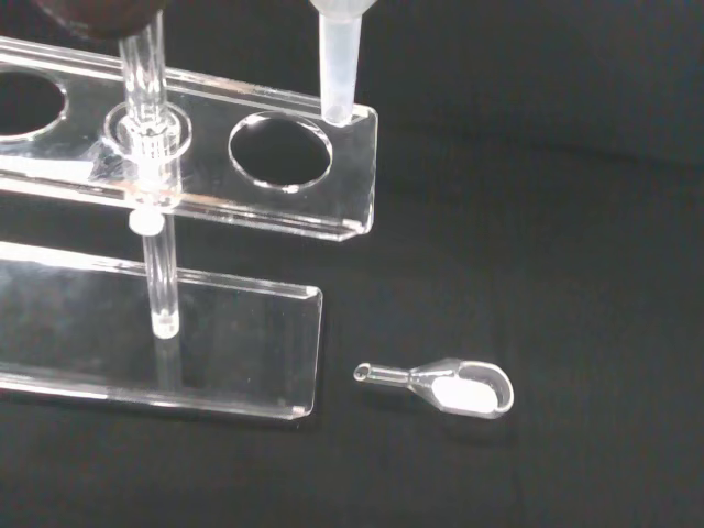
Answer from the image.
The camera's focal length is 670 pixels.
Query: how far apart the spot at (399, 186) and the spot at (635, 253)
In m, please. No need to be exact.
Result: 0.21 meters
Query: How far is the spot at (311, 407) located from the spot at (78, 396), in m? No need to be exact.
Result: 0.14 meters
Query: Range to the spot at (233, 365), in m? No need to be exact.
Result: 0.44 meters
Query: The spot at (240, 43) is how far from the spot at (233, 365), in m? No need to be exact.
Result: 0.32 meters
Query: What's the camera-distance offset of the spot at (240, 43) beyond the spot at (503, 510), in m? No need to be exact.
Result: 0.19 meters
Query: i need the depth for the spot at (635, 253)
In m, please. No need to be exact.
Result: 0.57 meters
